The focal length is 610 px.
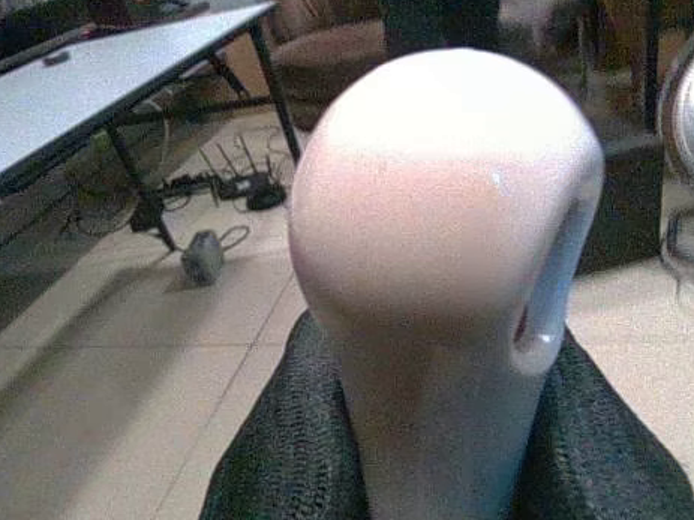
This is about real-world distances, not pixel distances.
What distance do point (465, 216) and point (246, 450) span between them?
3.4cm

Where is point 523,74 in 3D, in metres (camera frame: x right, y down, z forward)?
(0.019, -0.019, 0.064)

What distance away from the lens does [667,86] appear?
1106mm

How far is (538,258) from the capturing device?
0.188 feet

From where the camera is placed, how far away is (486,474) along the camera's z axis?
5.9 centimetres

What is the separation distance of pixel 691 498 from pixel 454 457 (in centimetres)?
2.5

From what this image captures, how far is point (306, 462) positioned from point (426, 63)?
0.043 meters

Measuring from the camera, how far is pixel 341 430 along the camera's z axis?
0.205 ft

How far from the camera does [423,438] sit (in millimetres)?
56

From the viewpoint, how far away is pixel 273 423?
0.065 m

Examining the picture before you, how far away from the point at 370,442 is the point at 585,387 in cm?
2.5

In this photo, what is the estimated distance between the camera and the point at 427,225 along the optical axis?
5.6cm

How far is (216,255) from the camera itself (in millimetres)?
1540

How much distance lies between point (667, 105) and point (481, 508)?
1.235 m

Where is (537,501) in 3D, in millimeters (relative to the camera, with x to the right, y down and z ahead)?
(20, 26, 64)

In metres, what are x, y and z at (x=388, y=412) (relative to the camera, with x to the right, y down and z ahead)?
(0.004, 0.014, 0.056)

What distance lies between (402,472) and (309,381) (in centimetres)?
1.4

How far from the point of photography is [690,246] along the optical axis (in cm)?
118.9
